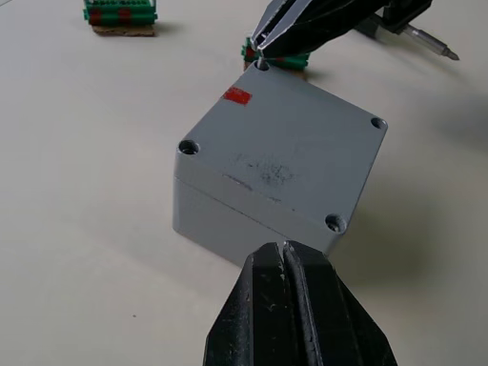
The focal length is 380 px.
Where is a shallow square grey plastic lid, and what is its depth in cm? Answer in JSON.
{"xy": [284, 137], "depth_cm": 15.8}
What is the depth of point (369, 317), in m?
0.068
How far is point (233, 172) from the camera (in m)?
0.142
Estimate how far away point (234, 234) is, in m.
0.166
